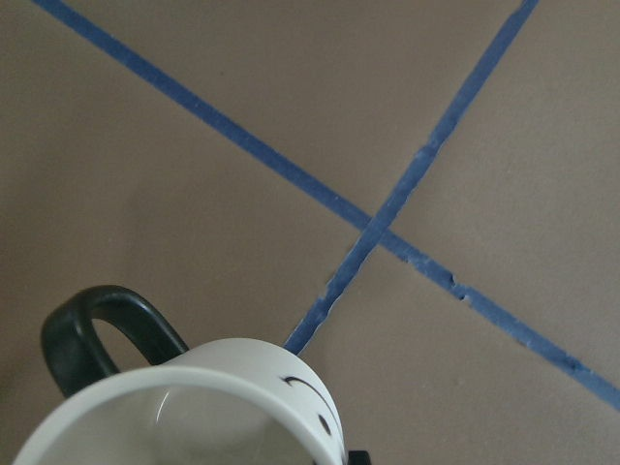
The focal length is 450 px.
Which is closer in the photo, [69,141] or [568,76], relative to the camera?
[69,141]

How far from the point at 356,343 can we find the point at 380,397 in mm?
30

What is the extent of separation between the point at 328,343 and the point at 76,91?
0.193m

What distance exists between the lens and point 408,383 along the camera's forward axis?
0.234 meters

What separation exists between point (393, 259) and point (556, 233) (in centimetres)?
9.3

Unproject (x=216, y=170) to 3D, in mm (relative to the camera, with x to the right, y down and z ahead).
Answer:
(-51, -35, 244)

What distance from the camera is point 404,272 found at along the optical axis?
24.1cm

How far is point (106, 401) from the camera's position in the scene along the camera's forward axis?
13.1 cm

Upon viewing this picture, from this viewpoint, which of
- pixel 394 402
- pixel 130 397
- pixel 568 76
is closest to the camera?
pixel 130 397

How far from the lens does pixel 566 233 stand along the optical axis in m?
0.249

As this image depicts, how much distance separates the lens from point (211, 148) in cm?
24.5

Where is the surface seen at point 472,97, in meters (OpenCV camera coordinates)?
(0.093, -0.079, 0.258)

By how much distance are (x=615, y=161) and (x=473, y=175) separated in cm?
8.5

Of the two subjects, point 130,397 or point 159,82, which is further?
point 159,82

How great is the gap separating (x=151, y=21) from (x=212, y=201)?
110 mm

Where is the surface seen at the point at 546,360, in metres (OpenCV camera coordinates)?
(0.126, 0.067, 0.239)

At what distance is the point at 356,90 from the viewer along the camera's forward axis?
255 millimetres

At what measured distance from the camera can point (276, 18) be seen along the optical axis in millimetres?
259

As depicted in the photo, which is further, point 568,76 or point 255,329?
point 568,76

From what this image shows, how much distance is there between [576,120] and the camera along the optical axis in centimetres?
25.9

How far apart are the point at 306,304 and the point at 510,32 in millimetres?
199

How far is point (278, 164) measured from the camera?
24.6 cm

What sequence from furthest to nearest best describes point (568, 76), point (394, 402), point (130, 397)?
1. point (568, 76)
2. point (394, 402)
3. point (130, 397)
